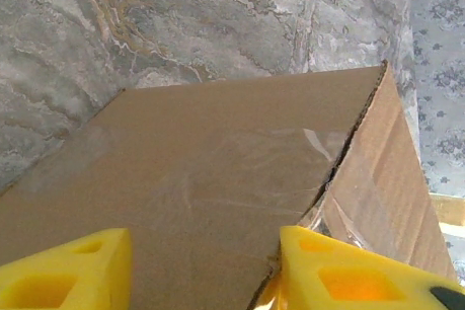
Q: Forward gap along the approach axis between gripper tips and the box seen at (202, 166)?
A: Around 4.3 centimetres.
